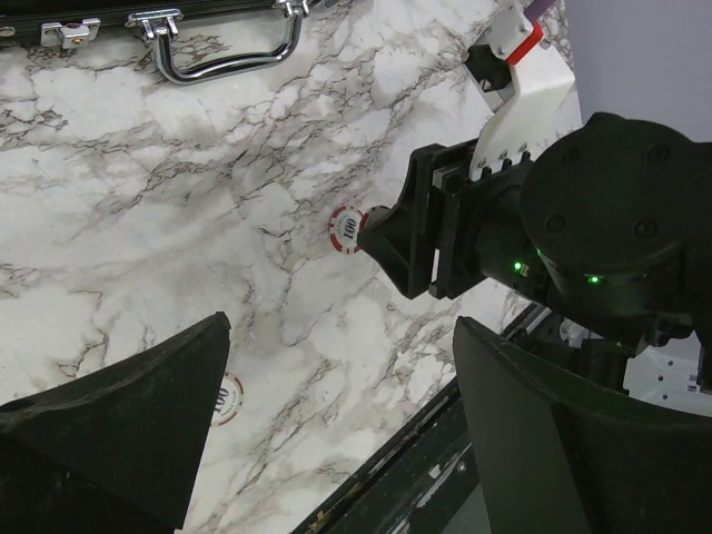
Which of the two, the spot at pixel x=346, y=145 or the spot at pixel x=683, y=292, is further from the camera?
The spot at pixel x=346, y=145.
distance camera the spot at pixel x=76, y=25
About 22.8 centimeters.
Find the distance between the spot at pixel x=170, y=435 and the camera.
About 10.3 centimeters.
Is it the spot at pixel x=334, y=59 or the spot at pixel x=433, y=204 that's closer to the camera?
The spot at pixel x=433, y=204.
The spot at pixel x=295, y=456 — depth?
About 36.8 centimeters.
